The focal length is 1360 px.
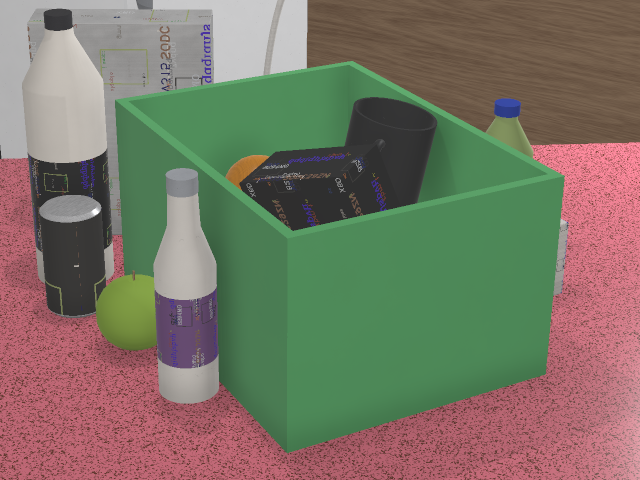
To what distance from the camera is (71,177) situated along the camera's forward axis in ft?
4.901

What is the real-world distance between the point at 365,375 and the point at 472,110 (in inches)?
129.24

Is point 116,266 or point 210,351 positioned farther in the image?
point 116,266

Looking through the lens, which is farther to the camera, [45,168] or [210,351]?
[45,168]

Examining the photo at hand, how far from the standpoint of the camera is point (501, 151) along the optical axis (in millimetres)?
1364

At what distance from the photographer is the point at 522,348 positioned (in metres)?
1.362

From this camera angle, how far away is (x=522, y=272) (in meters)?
1.321

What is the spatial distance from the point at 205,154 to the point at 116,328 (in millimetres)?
259

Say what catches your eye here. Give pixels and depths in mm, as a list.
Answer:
- box [322, 185]: 1325 mm

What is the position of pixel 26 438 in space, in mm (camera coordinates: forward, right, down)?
(1276, -275, 186)

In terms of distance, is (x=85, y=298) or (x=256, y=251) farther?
(x=85, y=298)

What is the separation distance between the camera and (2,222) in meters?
1.713

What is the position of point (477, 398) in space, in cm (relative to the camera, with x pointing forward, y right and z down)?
(135.0, 15.6, 15.7)

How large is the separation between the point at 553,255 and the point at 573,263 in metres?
0.304

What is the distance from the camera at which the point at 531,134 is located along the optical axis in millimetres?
4384

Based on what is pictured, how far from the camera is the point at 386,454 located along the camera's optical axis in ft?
4.133

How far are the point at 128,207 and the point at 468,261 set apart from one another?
1.396ft

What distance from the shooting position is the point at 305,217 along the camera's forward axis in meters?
1.364
